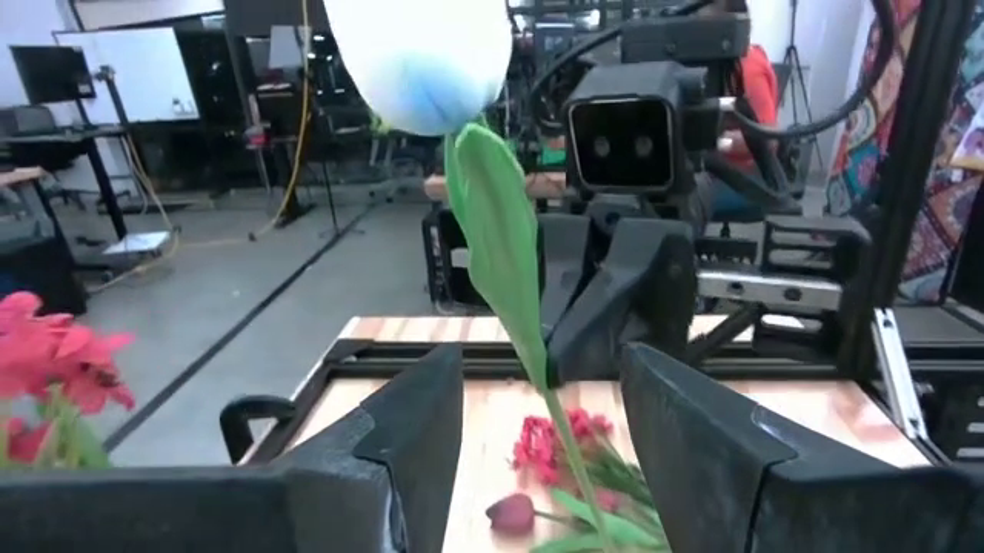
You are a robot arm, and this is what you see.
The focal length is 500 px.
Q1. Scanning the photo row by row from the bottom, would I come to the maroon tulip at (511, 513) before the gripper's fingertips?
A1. yes

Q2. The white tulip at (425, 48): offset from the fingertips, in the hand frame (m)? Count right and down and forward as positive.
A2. (-0.025, -0.065, 0.013)

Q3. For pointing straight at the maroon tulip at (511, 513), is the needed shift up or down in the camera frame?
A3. down

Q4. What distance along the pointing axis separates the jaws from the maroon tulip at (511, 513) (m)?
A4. 0.286

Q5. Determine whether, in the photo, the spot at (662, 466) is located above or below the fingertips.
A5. below

